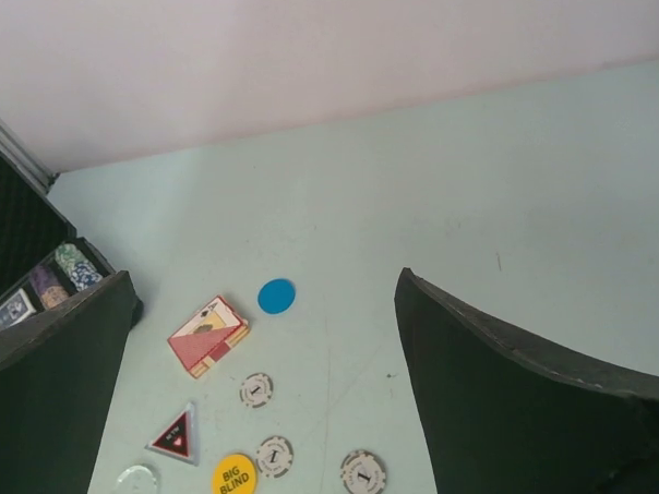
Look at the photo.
lateral correction for the yellow BIG BLIND disc	3.2 cm left
fingers to the yellow BIG BLIND disc forward along the gripper's pointing direction	3.2 cm
